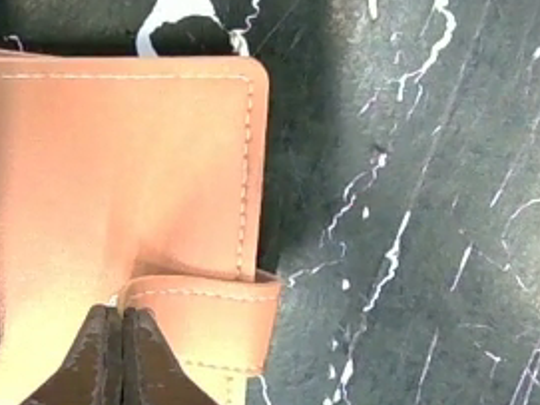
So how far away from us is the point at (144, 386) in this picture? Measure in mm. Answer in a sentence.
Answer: From the lens, the point at (144, 386) is about 101 mm away.
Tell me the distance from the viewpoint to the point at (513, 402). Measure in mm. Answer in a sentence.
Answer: Judging by eye, the point at (513, 402) is 189 mm from the camera.
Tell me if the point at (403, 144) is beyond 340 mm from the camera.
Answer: No.
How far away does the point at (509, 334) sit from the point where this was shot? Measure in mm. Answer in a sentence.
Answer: In camera coordinates, the point at (509, 334) has a depth of 183 mm.
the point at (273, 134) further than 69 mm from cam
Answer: Yes.
